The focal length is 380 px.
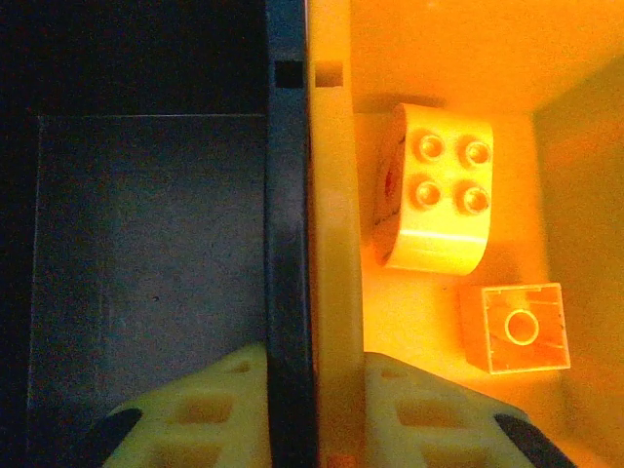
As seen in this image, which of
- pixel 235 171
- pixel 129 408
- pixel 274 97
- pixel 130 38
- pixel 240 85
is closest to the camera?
pixel 129 408

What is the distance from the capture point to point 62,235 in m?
0.158

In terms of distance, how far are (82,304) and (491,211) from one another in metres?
0.179

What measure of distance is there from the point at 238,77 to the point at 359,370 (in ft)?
0.364

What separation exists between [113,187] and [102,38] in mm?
64

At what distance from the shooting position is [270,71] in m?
0.089

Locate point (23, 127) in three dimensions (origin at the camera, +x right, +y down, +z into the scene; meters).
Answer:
(-0.118, -0.044, 0.154)

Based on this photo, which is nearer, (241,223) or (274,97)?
(274,97)

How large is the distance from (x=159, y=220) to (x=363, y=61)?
0.104 metres

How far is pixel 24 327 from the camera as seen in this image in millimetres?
150

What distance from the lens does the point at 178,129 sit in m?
0.164

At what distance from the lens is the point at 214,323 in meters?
0.157

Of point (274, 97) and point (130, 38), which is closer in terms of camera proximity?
point (274, 97)

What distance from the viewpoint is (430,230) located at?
128 millimetres

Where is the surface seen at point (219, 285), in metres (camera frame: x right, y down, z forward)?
(-0.039, 0.022, 0.159)

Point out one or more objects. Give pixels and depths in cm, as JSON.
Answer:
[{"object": "black-yellow bin walls", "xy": [326, 244], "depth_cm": 8.5}, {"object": "black bin", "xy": [147, 254], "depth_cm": 16.0}]

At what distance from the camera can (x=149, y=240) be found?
161 millimetres

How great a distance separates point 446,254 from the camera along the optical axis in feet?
0.436
